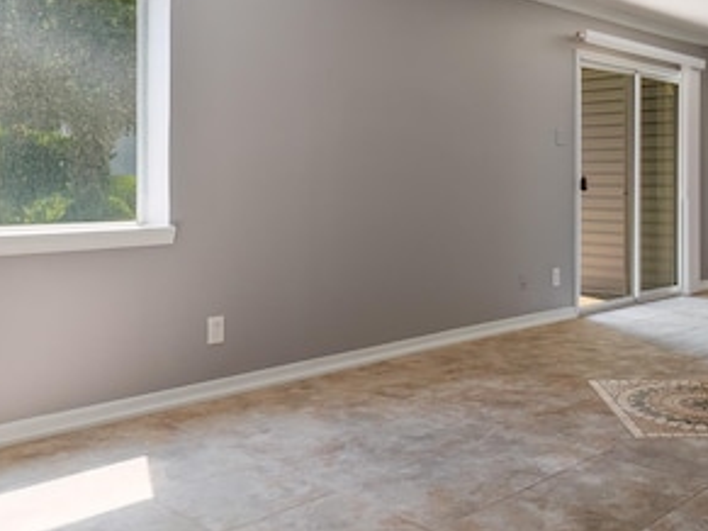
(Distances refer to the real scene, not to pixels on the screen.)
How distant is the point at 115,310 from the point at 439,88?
2.34 m

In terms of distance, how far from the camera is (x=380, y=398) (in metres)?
3.82

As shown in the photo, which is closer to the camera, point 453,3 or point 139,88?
point 139,88

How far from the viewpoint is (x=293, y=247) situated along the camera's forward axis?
13.7 ft

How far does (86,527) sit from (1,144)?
1.66m

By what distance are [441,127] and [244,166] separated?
143 cm

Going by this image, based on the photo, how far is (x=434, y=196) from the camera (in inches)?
190

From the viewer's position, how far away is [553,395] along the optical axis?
3745mm

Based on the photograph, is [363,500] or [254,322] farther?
[254,322]

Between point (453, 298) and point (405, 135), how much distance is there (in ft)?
3.62

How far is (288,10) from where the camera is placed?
13.4 ft

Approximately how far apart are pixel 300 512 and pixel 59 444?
4.14ft

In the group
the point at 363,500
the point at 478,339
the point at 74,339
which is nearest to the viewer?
the point at 363,500

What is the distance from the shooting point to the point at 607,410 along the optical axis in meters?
3.48

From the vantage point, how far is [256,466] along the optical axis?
2.98m

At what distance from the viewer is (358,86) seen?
4.39m

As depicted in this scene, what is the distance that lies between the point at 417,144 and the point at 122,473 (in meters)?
2.57

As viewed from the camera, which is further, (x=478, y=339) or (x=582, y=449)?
(x=478, y=339)

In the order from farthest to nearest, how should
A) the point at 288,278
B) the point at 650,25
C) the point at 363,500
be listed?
the point at 650,25 → the point at 288,278 → the point at 363,500

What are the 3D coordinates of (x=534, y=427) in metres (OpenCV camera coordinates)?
(0.77, 0.69, 3.29)

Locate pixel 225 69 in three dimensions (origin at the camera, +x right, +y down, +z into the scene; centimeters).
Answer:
(-61, -95, 388)

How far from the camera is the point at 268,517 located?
2.54 metres

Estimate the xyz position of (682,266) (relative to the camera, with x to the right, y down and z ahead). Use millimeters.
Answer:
(3053, 12, 6944)
